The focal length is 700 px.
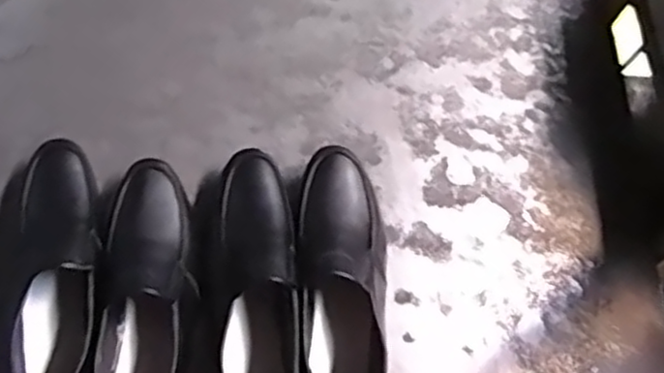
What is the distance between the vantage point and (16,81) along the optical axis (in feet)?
2.675

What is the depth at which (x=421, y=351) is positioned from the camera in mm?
756

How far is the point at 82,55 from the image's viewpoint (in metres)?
0.847

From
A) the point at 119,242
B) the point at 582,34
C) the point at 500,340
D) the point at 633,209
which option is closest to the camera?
the point at 119,242

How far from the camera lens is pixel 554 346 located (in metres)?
0.785

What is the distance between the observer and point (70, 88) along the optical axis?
82.1cm

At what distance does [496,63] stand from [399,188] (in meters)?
0.232

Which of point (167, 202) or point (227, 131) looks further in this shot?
point (227, 131)

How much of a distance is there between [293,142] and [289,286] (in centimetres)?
22.2

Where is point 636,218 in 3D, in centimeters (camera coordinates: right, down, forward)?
(34.9, 3.5, 87.9)

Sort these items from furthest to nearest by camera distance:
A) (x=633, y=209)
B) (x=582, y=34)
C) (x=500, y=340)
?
1. (x=582, y=34)
2. (x=633, y=209)
3. (x=500, y=340)

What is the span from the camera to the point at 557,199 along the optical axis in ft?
2.838

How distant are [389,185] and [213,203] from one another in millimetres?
211

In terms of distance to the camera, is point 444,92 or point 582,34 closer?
point 444,92

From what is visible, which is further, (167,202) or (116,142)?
(116,142)

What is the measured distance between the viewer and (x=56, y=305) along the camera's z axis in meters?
0.707

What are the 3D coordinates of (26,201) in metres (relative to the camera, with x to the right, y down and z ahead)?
(-0.322, 0.016, 0.705)

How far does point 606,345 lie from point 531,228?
0.141m

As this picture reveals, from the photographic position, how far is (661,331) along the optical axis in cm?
80.7

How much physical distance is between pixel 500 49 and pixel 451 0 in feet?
0.319

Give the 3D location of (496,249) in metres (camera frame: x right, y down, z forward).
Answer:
(0.179, 0.069, 0.823)

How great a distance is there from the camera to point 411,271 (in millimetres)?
795

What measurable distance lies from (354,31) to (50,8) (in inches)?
15.89
